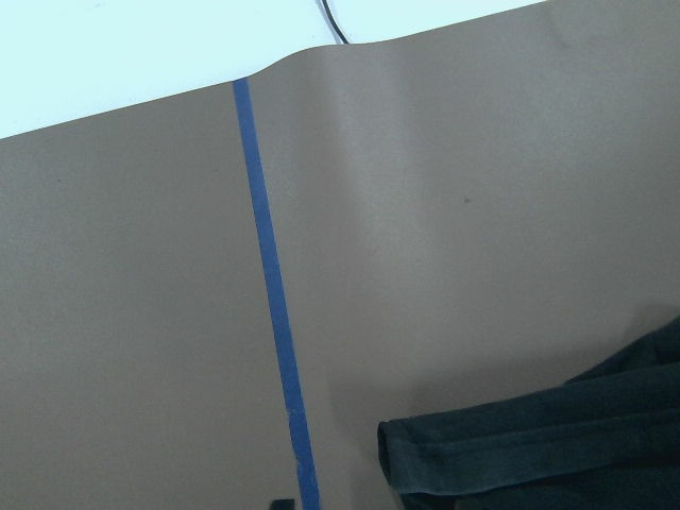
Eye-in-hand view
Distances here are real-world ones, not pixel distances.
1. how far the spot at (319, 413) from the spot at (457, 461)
Approximately 7.5 centimetres
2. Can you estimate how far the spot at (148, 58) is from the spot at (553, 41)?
Approximately 34.6 centimetres
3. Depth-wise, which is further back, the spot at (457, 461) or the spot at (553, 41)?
The spot at (553, 41)
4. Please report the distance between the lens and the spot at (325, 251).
Approximately 29.0 centimetres
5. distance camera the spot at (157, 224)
Approximately 30.7 centimetres
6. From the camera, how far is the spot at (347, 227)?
Approximately 29.2 centimetres
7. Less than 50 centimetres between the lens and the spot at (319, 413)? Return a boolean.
True
